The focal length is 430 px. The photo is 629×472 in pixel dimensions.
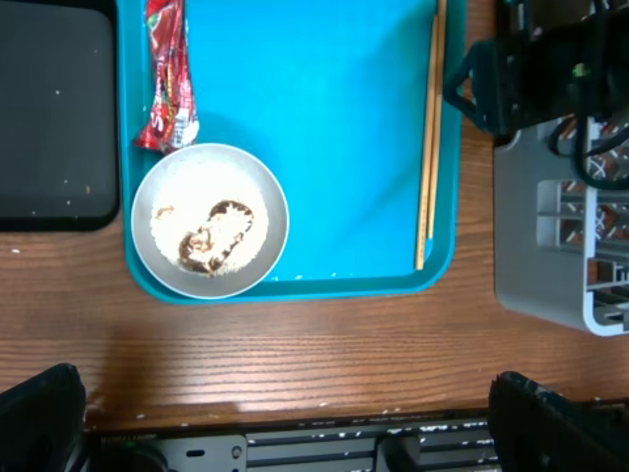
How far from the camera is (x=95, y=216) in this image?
33.9 centimetres

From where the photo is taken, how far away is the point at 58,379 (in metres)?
0.082

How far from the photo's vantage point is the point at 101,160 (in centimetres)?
33.7

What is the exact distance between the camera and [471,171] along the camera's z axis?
43.5cm

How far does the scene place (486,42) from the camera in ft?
0.960

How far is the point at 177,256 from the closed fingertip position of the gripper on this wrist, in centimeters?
27.0

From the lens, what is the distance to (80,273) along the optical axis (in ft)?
1.122

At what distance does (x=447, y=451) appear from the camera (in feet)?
1.432

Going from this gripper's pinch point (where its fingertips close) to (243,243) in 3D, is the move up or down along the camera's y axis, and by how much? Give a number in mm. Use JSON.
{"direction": "up", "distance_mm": 28}

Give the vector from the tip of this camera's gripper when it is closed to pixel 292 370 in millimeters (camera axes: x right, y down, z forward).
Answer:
(-14, 93, 308)

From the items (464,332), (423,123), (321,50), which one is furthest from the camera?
(464,332)

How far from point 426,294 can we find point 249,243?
19.3cm

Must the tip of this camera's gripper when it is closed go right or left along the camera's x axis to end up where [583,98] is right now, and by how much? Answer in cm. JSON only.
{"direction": "right", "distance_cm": 17.1}

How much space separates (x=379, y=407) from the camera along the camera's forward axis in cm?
43.2

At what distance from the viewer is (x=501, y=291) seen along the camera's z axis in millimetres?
448

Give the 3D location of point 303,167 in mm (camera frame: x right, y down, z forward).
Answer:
(-11, -62, 386)

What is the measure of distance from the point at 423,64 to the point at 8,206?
38.3 centimetres

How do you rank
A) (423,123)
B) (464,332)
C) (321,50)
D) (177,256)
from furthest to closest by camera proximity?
(464,332)
(423,123)
(321,50)
(177,256)

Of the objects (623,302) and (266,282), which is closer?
(266,282)

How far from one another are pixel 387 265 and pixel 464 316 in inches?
4.18

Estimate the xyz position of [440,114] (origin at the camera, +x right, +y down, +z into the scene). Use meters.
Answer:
(0.120, -0.116, 0.416)

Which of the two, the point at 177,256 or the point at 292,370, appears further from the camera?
the point at 292,370

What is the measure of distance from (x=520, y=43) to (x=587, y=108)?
62 mm

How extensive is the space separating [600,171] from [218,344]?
16.02 inches

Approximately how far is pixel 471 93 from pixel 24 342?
457 mm

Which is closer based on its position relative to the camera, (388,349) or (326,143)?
(326,143)

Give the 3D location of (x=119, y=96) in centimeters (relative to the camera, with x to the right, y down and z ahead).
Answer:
(-15.3, -11.0, 32.5)
